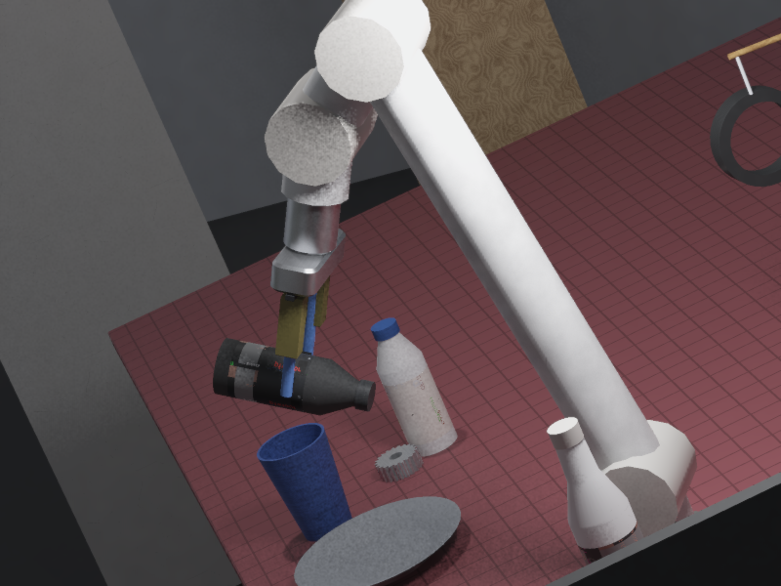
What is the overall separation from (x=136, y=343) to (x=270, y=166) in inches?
119.06

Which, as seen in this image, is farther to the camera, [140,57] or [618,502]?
[140,57]

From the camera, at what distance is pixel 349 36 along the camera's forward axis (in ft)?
10.899

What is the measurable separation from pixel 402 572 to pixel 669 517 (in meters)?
0.387

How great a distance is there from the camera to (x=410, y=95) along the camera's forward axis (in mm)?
3353

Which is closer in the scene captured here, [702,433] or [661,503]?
[661,503]

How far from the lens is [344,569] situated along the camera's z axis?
383.9cm

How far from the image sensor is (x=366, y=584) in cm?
378.3

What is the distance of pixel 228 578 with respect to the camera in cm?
602.7

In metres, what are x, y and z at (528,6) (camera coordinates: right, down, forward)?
(0.196, -0.407, 5.150)

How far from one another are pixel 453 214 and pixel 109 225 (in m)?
2.480

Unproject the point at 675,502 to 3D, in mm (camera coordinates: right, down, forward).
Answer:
(271, 199, 3450)

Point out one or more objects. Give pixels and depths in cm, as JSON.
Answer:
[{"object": "cup", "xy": [307, 479], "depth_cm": 390.6}, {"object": "plate", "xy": [380, 544], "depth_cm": 386.2}]

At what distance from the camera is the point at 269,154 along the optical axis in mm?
3430

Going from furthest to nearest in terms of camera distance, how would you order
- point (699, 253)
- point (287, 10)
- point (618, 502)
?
point (287, 10) → point (699, 253) → point (618, 502)

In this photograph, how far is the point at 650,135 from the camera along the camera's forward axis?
4714 millimetres

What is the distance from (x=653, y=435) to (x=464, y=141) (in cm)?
34.9

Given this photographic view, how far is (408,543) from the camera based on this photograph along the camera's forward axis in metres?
3.835
